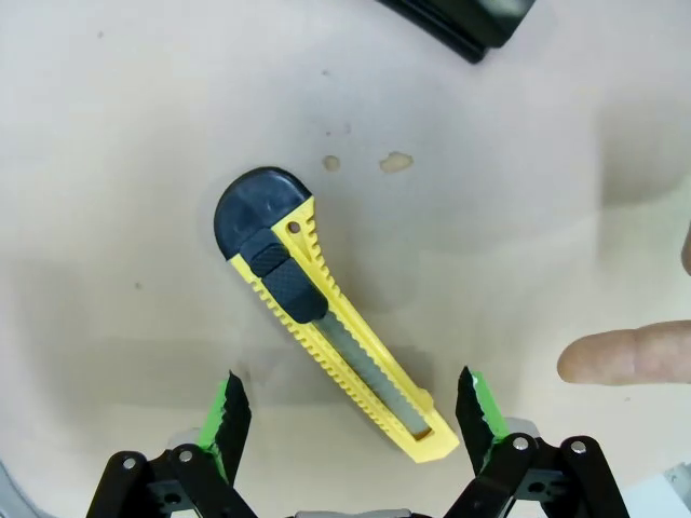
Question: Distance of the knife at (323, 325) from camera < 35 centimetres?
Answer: yes

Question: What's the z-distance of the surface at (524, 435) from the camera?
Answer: 9.6 centimetres

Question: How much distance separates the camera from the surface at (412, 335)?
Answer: 15.3 centimetres

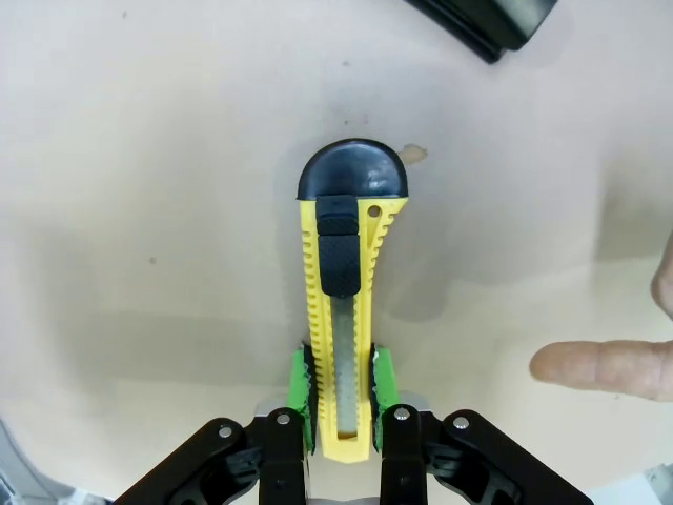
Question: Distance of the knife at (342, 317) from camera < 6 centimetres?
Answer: no

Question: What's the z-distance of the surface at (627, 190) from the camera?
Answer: 13.2 centimetres

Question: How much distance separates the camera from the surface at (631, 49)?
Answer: 11.1 centimetres

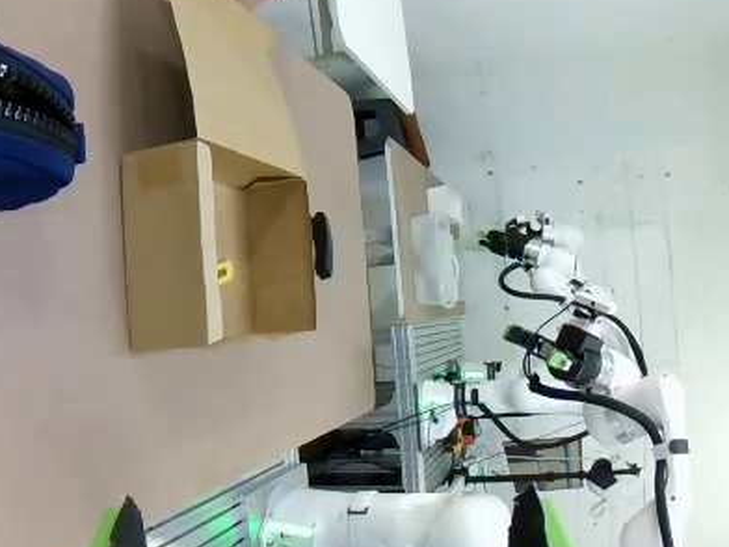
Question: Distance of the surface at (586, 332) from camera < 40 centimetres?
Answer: no

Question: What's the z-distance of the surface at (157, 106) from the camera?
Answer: 65.4 centimetres

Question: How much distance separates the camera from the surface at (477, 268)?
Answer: 351.6 centimetres

